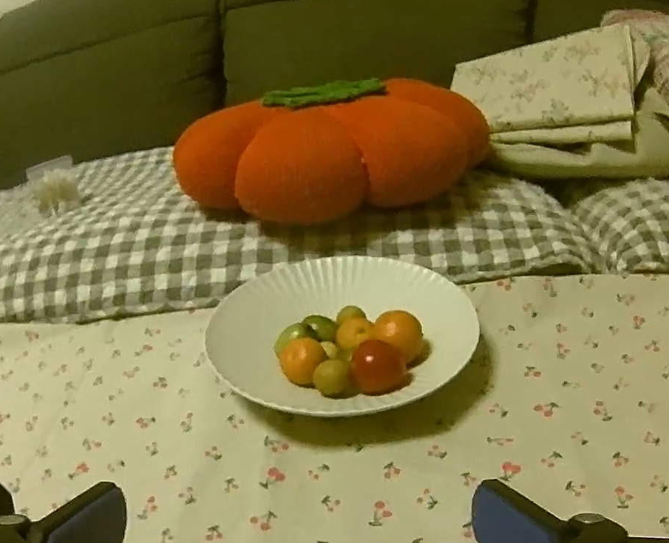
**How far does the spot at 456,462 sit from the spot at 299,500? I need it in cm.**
10.4

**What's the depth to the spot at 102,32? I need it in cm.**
101.9

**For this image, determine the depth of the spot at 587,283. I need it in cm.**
48.5

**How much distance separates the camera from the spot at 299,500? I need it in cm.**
32.4

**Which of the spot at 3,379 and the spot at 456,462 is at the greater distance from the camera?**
spot at 3,379

